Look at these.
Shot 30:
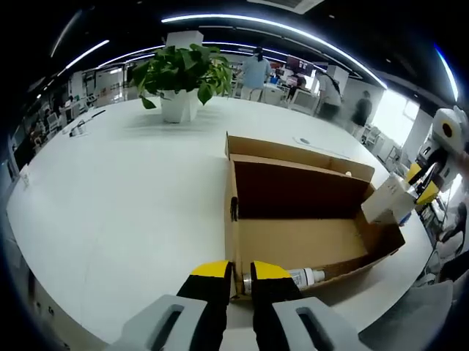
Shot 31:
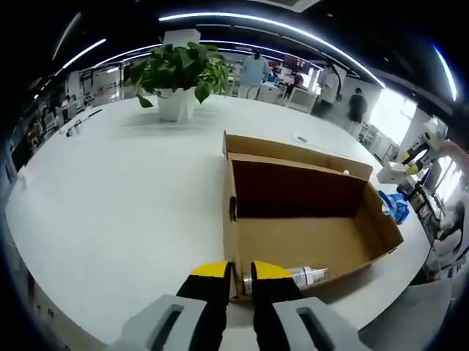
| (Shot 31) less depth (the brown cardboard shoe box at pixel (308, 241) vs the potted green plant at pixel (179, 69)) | The brown cardboard shoe box. |
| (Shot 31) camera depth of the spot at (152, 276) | 15.1 cm. |
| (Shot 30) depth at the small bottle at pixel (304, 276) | 15.6 cm. |
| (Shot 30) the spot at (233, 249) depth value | 11.0 cm. |
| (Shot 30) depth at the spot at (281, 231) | 23.5 cm. |
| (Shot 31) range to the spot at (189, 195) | 25.6 cm. |
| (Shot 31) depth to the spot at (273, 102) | 260.7 cm. |
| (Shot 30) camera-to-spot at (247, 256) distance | 19.7 cm. |
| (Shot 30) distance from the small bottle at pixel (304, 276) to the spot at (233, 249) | 11.2 cm. |
